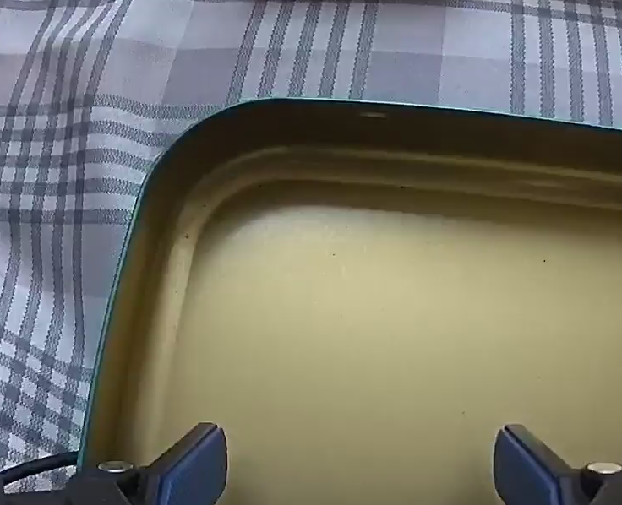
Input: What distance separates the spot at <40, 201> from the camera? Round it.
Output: approximately 22 cm
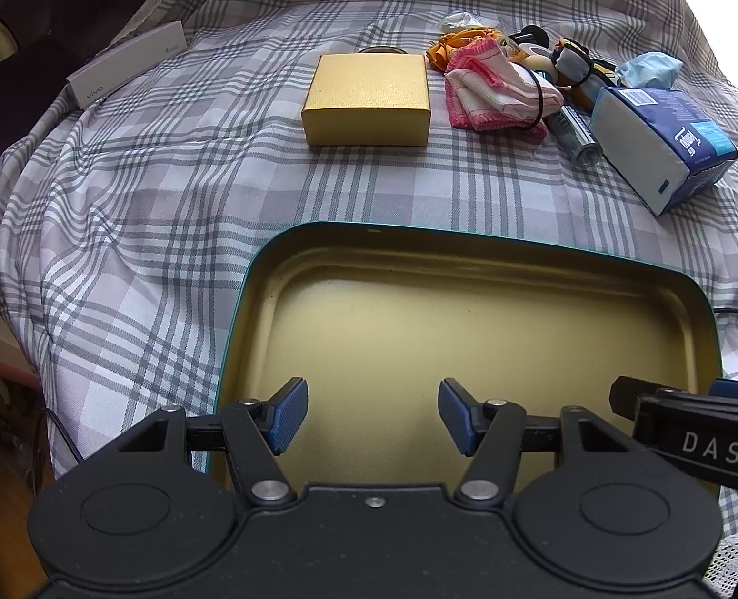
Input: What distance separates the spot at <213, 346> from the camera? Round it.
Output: approximately 20 cm
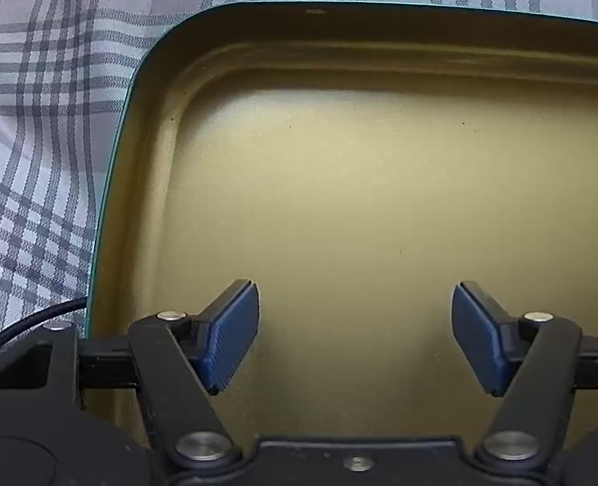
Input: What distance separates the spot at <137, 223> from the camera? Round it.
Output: approximately 19 cm
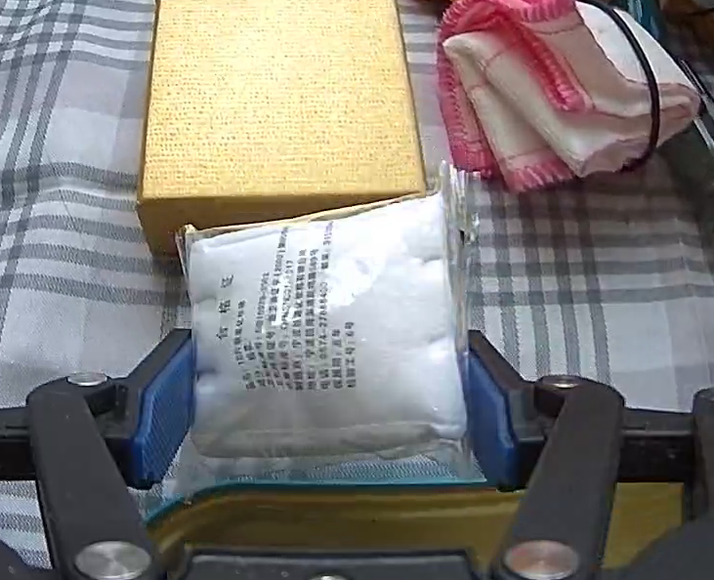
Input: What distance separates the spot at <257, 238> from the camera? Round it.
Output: approximately 15 cm
